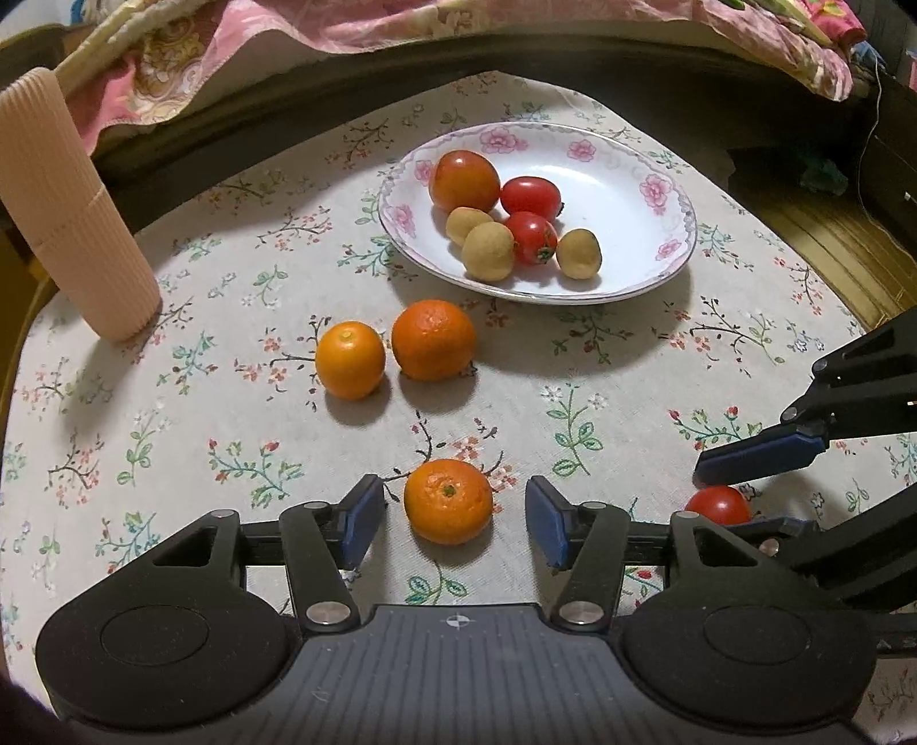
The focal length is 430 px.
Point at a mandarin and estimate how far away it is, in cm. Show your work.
Position in the image: (348, 353)
Opposite edges: (350, 321), (350, 399)
Apparent size = 399 - 321 = 78 px
Physical size ~ 3.4 cm
Distance = focal length * physical size / apparent size = 430 * 3.4 / 78 = 18.7 cm
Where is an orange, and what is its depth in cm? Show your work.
Position in the image: (447, 495)
Opposite edges: (403, 502), (493, 502)
Apparent size = 493 - 403 = 90 px
Physical size ~ 3.2 cm
Distance = focal length * physical size / apparent size = 430 * 3.2 / 90 = 15.3 cm
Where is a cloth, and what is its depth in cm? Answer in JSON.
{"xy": [125, 443], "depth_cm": 18.1}
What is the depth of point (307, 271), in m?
0.243
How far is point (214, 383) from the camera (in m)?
0.201
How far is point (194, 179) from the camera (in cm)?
26.5
